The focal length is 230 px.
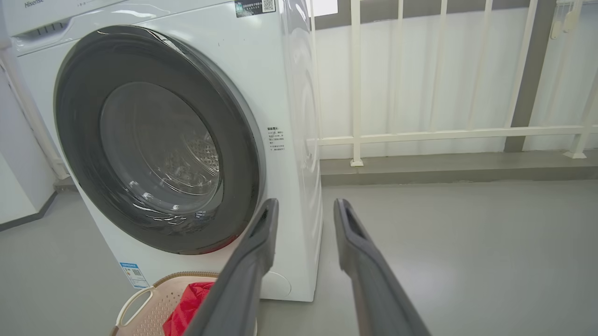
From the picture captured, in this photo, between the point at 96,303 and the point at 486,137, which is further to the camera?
the point at 486,137

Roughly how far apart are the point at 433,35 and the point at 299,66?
0.961 m

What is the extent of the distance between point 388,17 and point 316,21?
0.340 meters

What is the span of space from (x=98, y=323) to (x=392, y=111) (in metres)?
1.433

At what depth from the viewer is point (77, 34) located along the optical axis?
409mm

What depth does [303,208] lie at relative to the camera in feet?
1.628

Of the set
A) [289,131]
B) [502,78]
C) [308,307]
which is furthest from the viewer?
[502,78]

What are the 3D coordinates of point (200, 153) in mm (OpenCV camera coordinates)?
(-207, -27, 497)

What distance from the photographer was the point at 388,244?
798mm

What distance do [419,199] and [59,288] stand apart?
4.750 feet

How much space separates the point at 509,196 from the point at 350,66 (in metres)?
0.938

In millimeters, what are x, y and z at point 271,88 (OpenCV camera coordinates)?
(-44, -135, 399)

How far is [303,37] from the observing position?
515mm

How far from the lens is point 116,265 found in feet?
2.710

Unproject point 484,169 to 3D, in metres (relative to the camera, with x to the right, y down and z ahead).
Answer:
(0.976, 0.017, 1.163)

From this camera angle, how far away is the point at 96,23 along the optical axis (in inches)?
15.59

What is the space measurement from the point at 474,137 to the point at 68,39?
1.674 m

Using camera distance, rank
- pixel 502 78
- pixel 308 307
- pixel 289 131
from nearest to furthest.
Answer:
pixel 289 131 < pixel 308 307 < pixel 502 78

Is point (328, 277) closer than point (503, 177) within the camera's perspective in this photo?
Yes

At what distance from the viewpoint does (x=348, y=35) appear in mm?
1096

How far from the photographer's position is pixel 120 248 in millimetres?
628

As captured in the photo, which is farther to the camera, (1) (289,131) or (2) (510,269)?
(2) (510,269)

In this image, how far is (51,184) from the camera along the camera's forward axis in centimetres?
140.7
